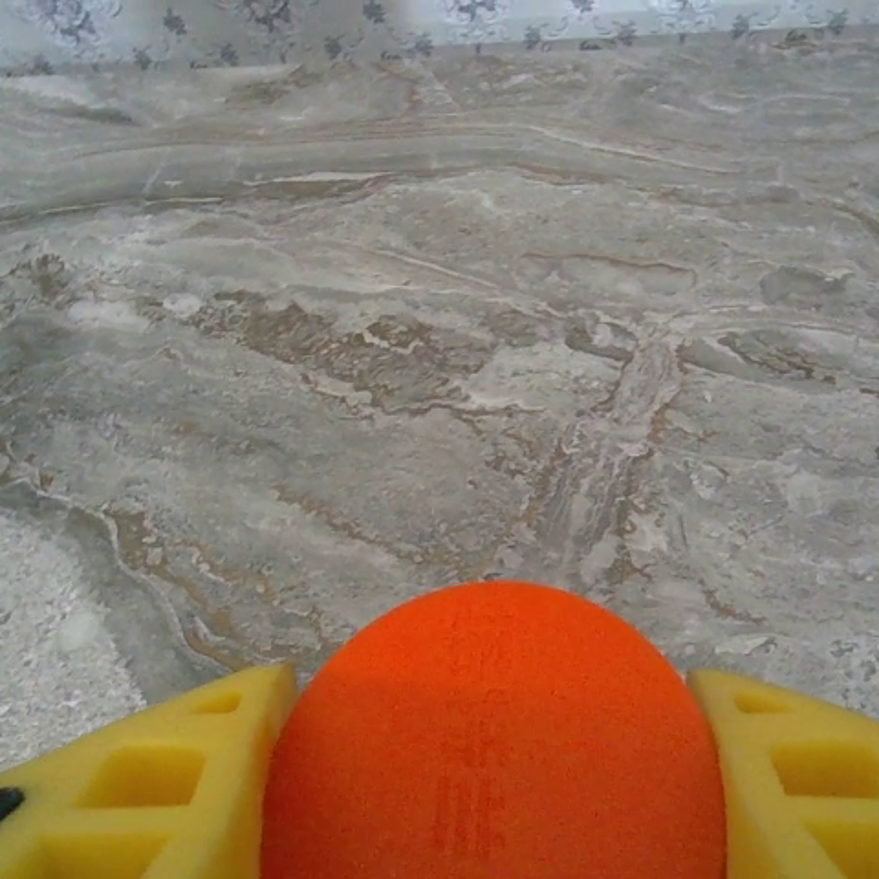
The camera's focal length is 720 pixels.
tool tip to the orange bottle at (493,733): 0.6 inches
